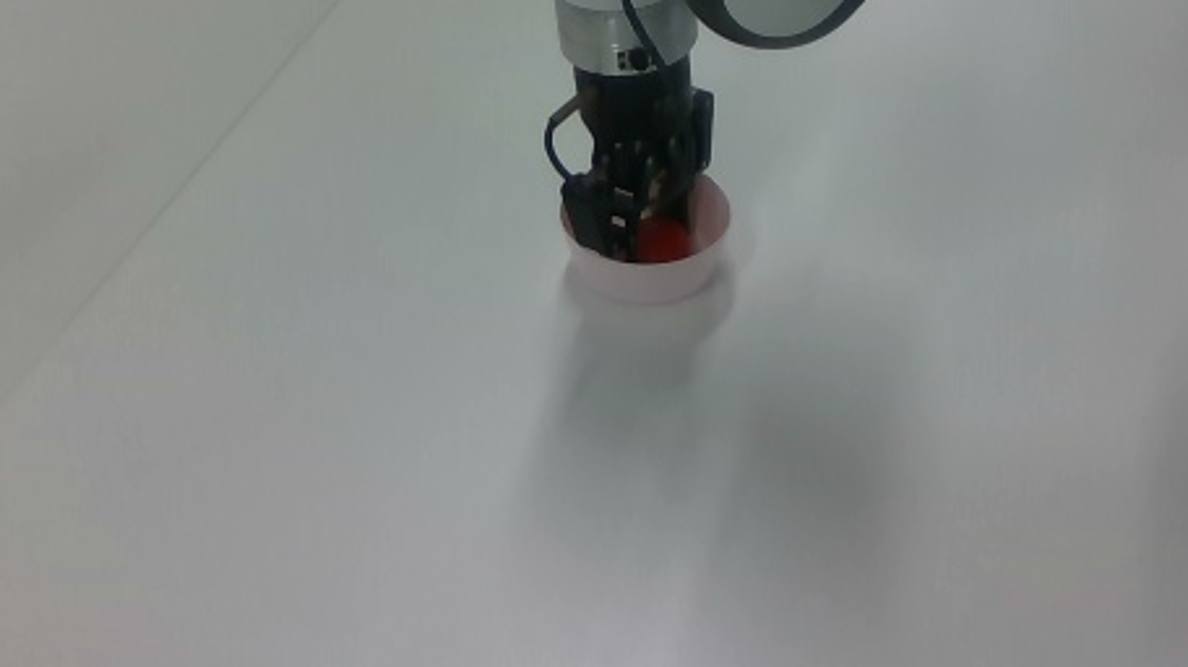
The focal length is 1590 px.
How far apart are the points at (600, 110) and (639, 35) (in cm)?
6.8
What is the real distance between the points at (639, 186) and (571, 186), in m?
0.049
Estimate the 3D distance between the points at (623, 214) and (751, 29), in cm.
22.8
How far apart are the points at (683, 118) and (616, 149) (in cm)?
4.7
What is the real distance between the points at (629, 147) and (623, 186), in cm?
2.8
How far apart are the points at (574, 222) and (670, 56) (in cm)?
13.4
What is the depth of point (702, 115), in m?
1.067
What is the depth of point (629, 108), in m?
0.977
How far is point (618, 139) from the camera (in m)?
0.994
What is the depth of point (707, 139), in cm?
108.1
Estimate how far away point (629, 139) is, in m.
0.991
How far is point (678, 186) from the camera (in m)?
1.084
